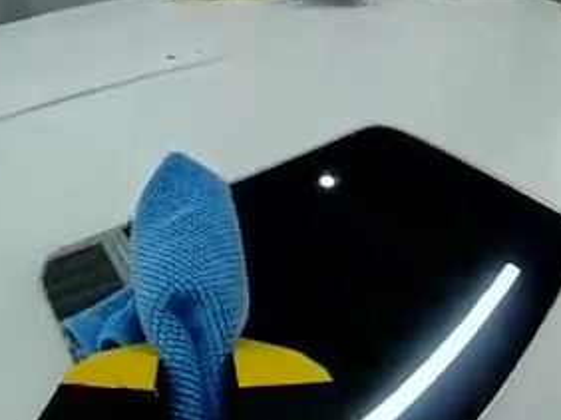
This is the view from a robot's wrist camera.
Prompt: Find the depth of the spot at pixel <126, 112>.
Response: 0.300m.

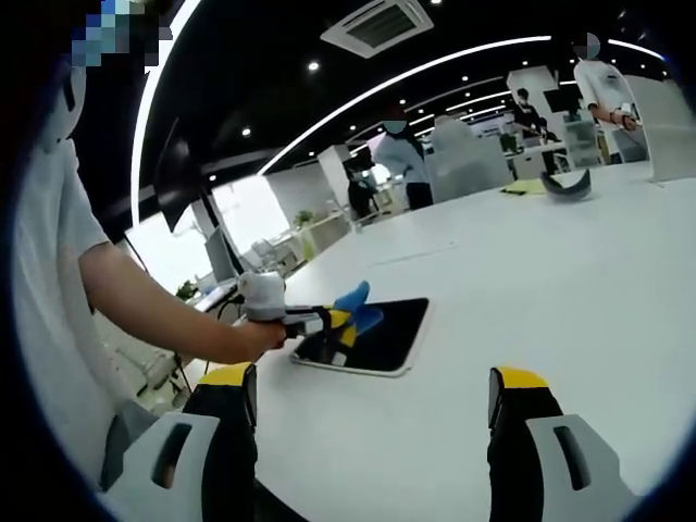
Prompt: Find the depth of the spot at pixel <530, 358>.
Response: 0.179m.

